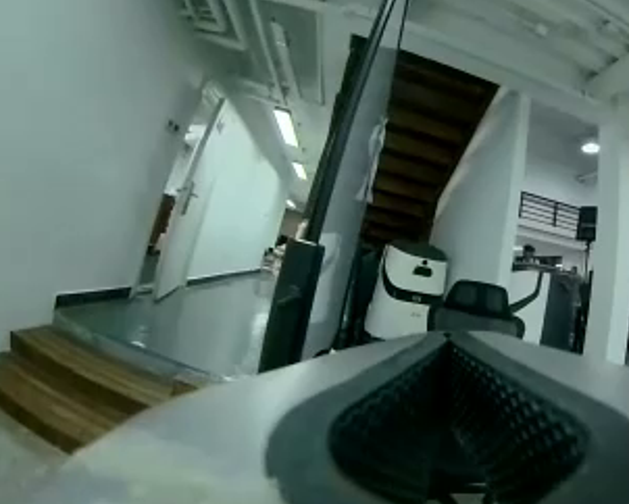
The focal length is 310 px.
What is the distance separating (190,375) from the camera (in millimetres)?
1787

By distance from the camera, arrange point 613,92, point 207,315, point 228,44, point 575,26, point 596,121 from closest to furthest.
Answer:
point 575,26 → point 613,92 → point 596,121 → point 228,44 → point 207,315

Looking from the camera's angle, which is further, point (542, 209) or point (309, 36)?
point (542, 209)

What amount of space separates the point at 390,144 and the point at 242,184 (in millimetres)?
2273

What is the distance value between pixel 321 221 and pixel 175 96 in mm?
2897

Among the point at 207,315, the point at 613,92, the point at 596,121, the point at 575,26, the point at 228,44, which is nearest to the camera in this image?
the point at 575,26

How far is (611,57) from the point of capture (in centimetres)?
121.5

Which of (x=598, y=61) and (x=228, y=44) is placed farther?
(x=228, y=44)

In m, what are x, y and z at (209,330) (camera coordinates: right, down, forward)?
(-0.861, 0.639, 2.739)

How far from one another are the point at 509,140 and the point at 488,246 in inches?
31.90

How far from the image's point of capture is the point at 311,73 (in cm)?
277.6

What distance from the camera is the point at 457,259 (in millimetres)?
2440

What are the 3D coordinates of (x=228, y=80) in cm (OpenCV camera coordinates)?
(-104.1, -177.9, 322.3)

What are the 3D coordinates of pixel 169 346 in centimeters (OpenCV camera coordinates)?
(-98.7, 65.0, 224.8)

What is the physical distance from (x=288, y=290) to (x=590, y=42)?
2412 mm

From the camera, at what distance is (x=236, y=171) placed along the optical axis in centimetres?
409.1

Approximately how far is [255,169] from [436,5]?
324.7cm

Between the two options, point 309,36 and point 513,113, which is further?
point 309,36

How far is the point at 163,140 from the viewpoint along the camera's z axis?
2.737 m

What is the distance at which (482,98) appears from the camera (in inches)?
82.02

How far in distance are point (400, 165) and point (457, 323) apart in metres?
1.838

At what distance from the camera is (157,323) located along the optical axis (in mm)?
2581

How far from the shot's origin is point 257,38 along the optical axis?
95.27 inches
